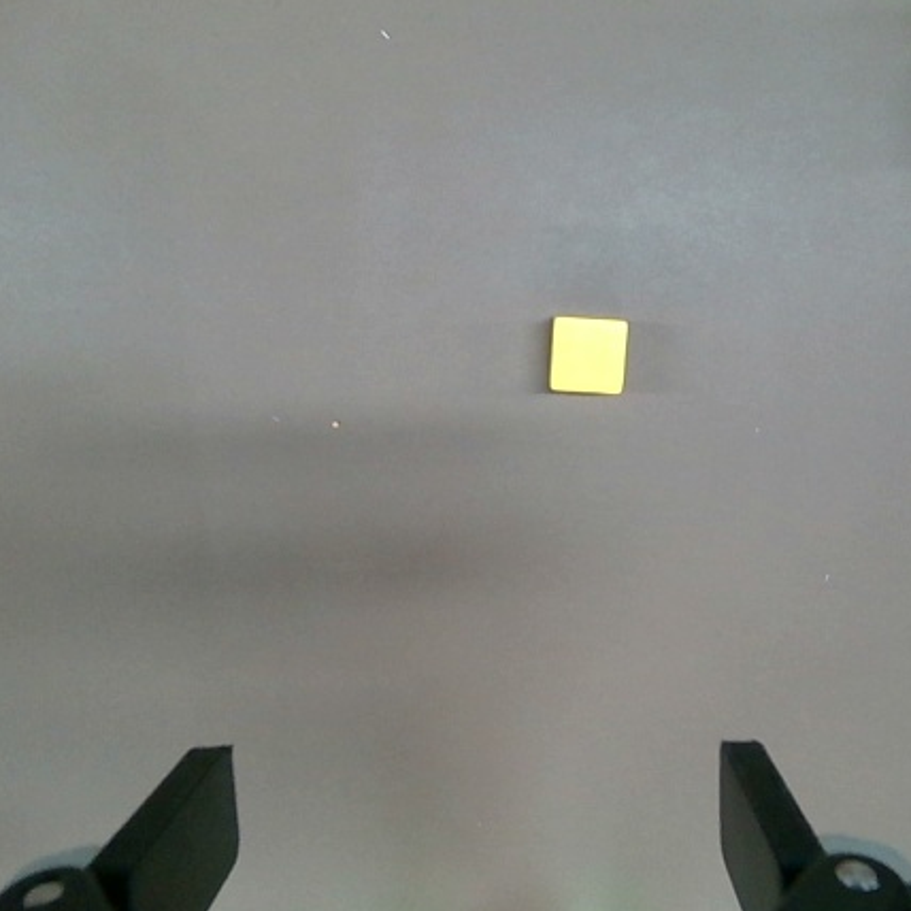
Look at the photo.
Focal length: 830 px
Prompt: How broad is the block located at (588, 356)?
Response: About 52 mm

